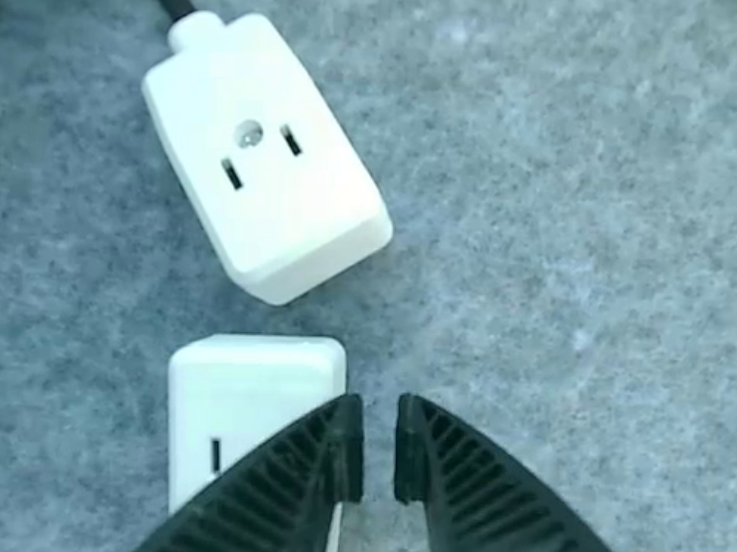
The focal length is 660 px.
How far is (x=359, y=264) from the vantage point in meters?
0.145

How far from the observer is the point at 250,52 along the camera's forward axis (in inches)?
5.09

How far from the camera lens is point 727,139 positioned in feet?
0.462

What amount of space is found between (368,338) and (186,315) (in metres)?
0.040

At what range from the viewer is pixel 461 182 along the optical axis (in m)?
0.145

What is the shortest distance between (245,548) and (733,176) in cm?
12.2

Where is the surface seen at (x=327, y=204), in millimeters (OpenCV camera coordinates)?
(-7, -13, 122)

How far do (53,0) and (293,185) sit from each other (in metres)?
0.079

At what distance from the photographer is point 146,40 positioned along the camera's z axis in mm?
153

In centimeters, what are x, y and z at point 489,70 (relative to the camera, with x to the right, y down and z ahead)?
(2.7, -4.5, 14.6)

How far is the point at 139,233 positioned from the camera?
0.491 feet

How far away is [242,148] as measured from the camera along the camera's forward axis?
12.8cm

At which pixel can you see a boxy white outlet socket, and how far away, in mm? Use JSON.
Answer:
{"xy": [263, 157], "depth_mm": 125}

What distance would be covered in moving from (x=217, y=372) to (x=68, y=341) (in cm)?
4.5

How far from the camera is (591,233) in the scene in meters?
0.142
